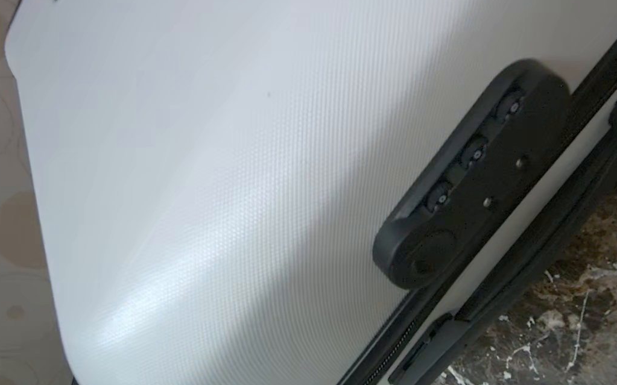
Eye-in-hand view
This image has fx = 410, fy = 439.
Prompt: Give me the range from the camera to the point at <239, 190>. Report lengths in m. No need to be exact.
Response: 0.11 metres

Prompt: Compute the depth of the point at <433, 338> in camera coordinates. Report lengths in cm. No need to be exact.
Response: 19 centimetres

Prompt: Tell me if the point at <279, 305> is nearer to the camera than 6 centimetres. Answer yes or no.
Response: no

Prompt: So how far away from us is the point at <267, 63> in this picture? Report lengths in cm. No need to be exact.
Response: 11 centimetres

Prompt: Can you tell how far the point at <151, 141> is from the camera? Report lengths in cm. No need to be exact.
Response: 14 centimetres

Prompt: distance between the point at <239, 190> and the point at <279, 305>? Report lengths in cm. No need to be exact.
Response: 3 centimetres

